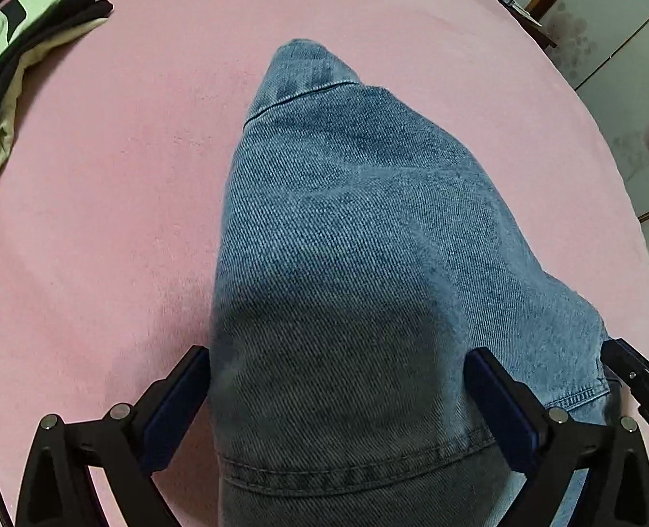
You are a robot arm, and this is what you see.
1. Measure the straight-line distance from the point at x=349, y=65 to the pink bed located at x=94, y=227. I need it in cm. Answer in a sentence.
The real-world distance between the point at x=349, y=65 and the pink bed located at x=94, y=227 is approximately 18.9 centimeters.
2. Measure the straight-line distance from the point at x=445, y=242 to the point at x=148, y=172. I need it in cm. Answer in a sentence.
The real-world distance between the point at x=445, y=242 and the point at x=148, y=172 is approximately 15.3 centimeters.
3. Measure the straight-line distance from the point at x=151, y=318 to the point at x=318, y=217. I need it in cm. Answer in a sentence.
The real-world distance between the point at x=151, y=318 and the point at x=318, y=217 is approximately 8.2 centimeters.
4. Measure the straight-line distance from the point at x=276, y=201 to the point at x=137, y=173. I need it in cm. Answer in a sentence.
The real-world distance between the point at x=276, y=201 and the point at x=137, y=173 is approximately 7.0 centimeters.
